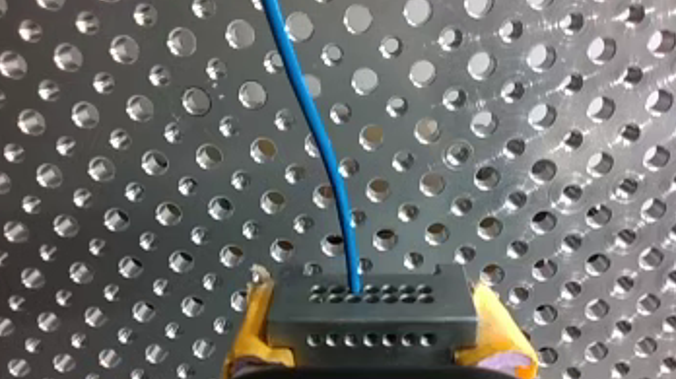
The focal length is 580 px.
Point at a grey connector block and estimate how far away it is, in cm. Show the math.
Pixel: (401, 325)
Edges: (268, 318), (476, 316)
Span in the image = sqrt((476 - 268)**2 + (318 - 316)**2) = 208 px
Physical span ~ 4.1 cm
Distance from the camera = focal length * physical span / span in the image = 580 * 4.1 / 208 = 11.4 cm
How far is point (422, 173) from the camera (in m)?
0.21
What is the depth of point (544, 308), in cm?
23.9
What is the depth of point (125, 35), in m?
0.20
